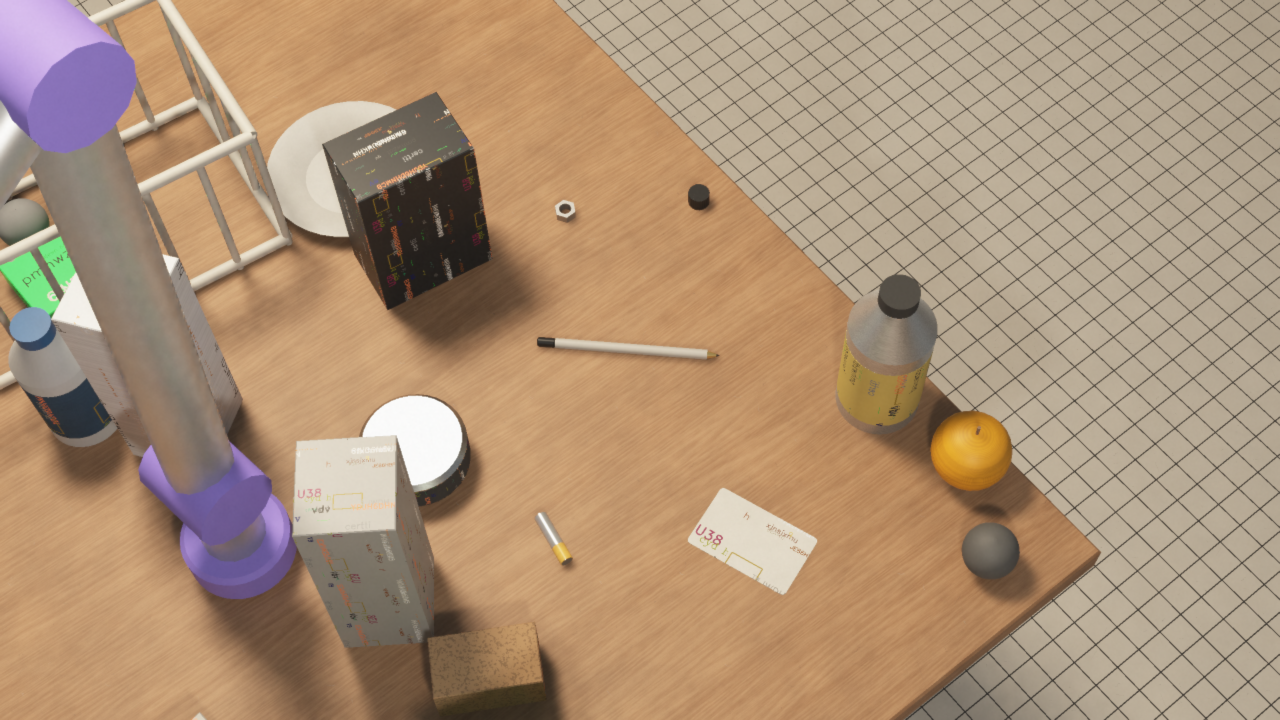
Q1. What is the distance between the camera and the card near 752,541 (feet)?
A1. 4.4

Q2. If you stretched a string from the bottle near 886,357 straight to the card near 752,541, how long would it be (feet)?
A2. 0.6

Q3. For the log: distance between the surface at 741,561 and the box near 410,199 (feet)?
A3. 1.2

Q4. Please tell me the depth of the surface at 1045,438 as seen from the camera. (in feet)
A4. 7.0

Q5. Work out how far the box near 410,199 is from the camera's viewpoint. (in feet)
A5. 4.4

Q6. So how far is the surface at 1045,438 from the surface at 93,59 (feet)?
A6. 5.0

